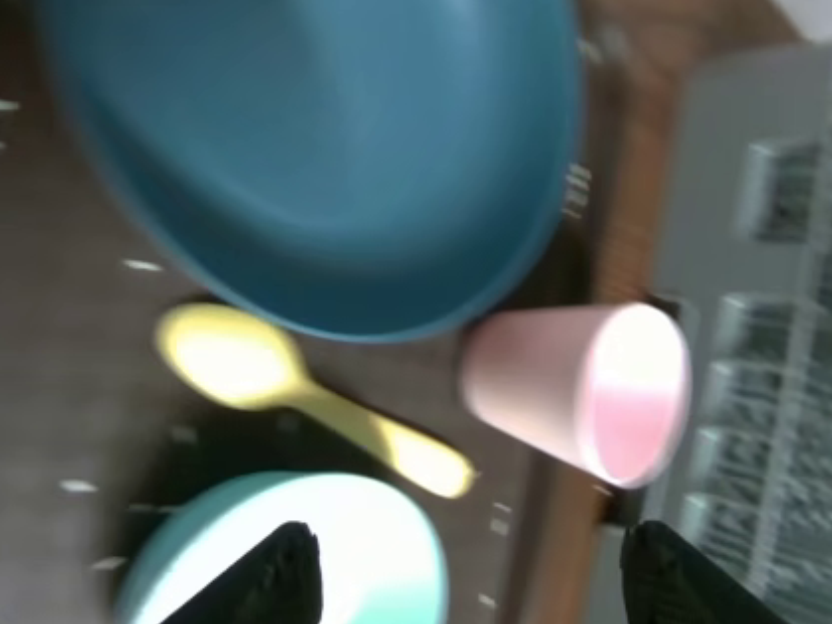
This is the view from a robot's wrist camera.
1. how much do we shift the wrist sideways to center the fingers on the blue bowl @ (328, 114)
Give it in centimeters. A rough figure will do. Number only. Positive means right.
-5
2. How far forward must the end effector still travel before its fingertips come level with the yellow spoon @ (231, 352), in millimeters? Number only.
133
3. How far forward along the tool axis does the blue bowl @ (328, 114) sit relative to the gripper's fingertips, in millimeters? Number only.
197
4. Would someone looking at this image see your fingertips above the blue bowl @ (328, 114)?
no
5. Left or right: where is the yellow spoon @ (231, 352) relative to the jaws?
left
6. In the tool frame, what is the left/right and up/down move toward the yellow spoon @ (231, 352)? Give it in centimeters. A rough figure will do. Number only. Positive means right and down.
(-8, 4)
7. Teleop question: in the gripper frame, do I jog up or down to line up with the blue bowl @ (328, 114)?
up
